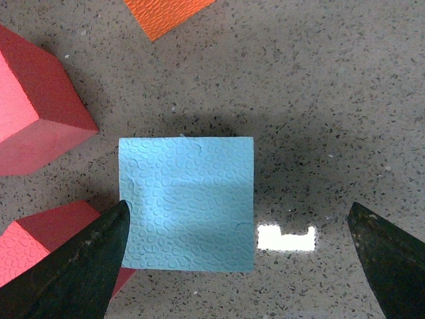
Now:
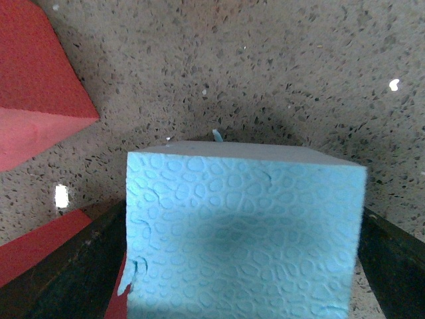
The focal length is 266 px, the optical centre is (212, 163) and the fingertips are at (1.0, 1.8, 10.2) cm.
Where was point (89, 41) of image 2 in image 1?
[91, 78]
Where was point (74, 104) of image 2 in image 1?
[81, 119]
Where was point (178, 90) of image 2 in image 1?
[155, 108]
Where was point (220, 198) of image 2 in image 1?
[173, 161]
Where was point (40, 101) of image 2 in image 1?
[60, 117]
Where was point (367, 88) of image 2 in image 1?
[285, 99]
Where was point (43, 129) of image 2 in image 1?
[61, 138]
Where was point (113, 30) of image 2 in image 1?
[108, 70]
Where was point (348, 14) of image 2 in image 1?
[267, 51]
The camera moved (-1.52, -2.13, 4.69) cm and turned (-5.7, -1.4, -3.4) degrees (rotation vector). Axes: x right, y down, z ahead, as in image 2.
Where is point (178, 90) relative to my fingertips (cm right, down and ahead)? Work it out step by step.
Same point in image 1: (155, 108)
Lens distortion: small, but the shift is too small to rely on once the turn is undone
Depth ~ 12.4 cm
Right of the camera = (x - centre x) * depth / focal length = (178 - 212) * 12.4 / 266 = -1.6 cm
Down from the camera = (y - centre y) * depth / focal length = (90 - 163) * 12.4 / 266 = -3.4 cm
Offset = (right, down, depth) - fingertips = (-1.6, -3.4, 12.4) - (1.0, 1.8, 10.2) = (-2.6, -5.2, 2.2) cm
Would the fingertips close on that exact spot? no
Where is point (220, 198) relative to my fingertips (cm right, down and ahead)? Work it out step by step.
Same point in image 1: (173, 161)
Lens distortion: small
Without the rotation = (173, 161) rotated by (5.7, 1.4, 3.4) degrees = (180, 132)
Shift in y = 132 - 198 = -66 px
Pixels from centre = 132 - 163 = -31 px
Depth = (focal length * move down - pixels from centre * move ahead) / shift = (266 * (-2.13) - (-31) * 4.69) / (-66) = (-566.58 - (-145.39)) / (-66) = -421.19 / (-66) = 6.4 cm
Right of the camera = (x - centre x) * depth / focal length = (220 - 212) * 6.4 / 266 = 0.2 cm
Down from the camera = (y - centre y) * depth / focal length = (198 - 163) * 6.4 / 266 = 0.8 cm
Offset = (right, down, depth) - fingertips = (0.2, 0.8, 6.4) - (1.0, 1.8, 10.2) = (-0.8, -1.0, -3.8) cm
Would the fingertips close on that exact spot? no
